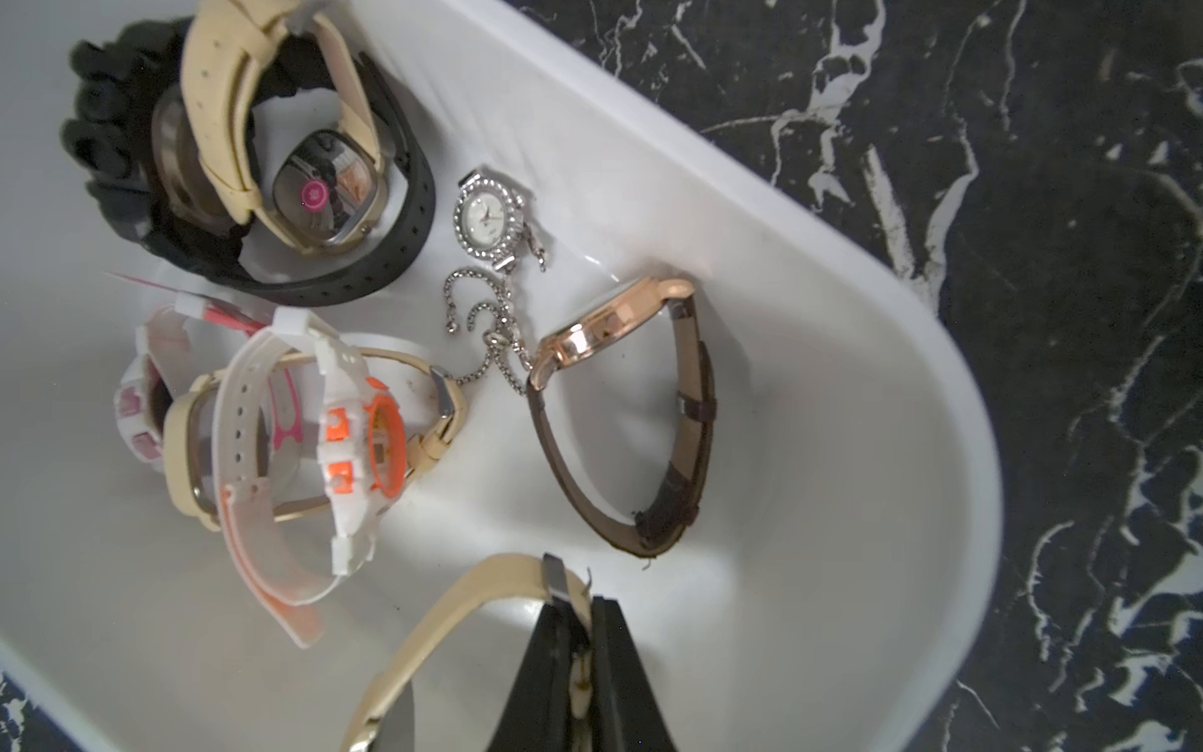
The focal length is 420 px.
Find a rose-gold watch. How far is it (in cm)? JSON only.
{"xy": [645, 539], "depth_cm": 12.7}
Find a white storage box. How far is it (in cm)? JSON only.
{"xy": [135, 604], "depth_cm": 11.2}
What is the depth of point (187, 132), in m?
0.115
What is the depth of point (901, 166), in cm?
13.7
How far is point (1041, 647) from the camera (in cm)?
13.3
